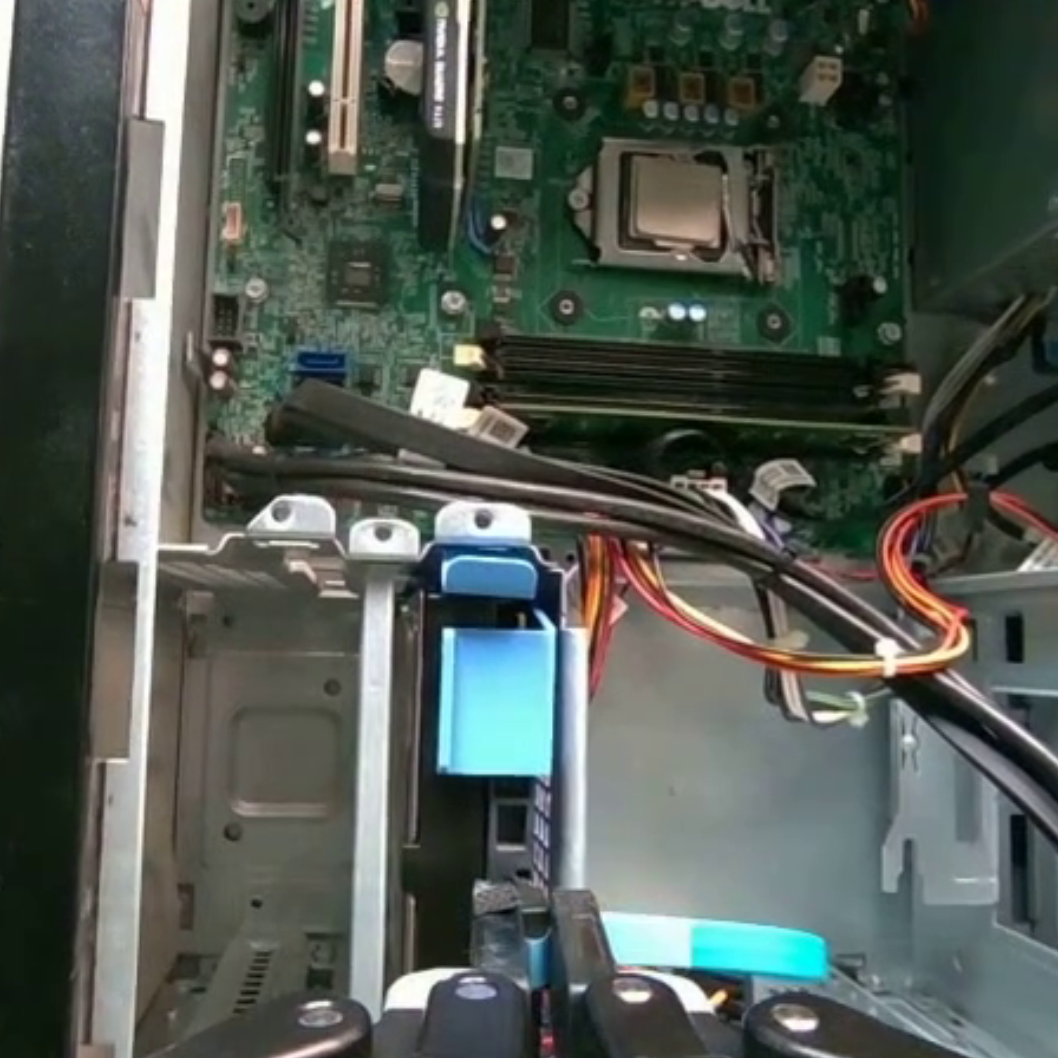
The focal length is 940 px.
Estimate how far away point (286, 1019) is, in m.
0.10
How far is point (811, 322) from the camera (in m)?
0.33
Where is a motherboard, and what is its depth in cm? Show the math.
Position in the image: (605, 201)
Opposite edges: (216, 248), (903, 252)
Apparent size = √((903 − 216)² + (252 − 248)²) = 687 px
True size ≈ 24.2 cm
Depth = focal length × true size / apparent size = 940 × 24.2 / 687 = 33.1 cm
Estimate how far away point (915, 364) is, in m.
0.32
